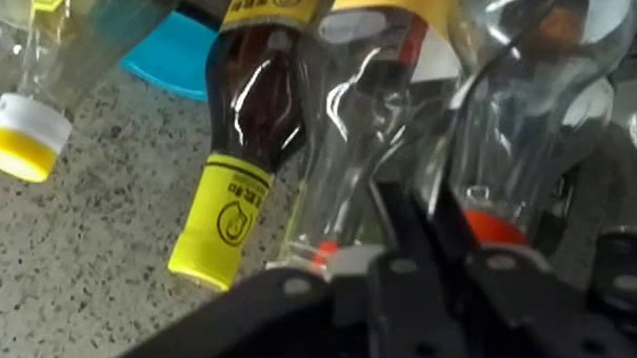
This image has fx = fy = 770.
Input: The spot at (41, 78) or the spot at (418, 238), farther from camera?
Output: The spot at (41, 78) is more distant.
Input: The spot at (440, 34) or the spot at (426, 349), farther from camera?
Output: The spot at (440, 34) is more distant.
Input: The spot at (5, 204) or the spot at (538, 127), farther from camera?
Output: The spot at (5, 204) is more distant.
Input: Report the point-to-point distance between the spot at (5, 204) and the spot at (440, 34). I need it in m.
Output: Roughly 0.267 metres in a straight line.
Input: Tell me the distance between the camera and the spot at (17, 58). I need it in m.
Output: Its depth is about 0.332 metres.
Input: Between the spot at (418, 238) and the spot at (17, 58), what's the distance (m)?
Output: About 0.251 metres apart.
